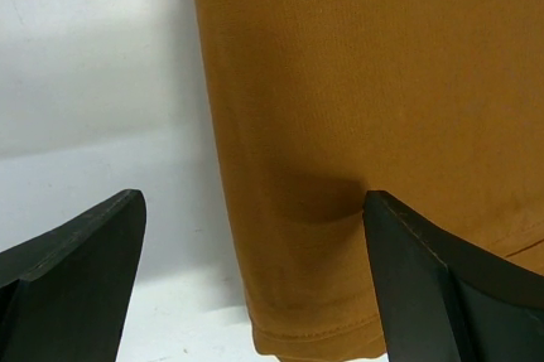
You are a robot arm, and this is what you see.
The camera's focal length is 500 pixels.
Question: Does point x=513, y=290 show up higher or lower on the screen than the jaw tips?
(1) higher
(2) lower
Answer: (2) lower

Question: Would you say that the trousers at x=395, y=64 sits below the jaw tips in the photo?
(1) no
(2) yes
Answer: (1) no

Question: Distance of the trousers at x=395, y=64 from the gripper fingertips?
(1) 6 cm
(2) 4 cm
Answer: (1) 6 cm

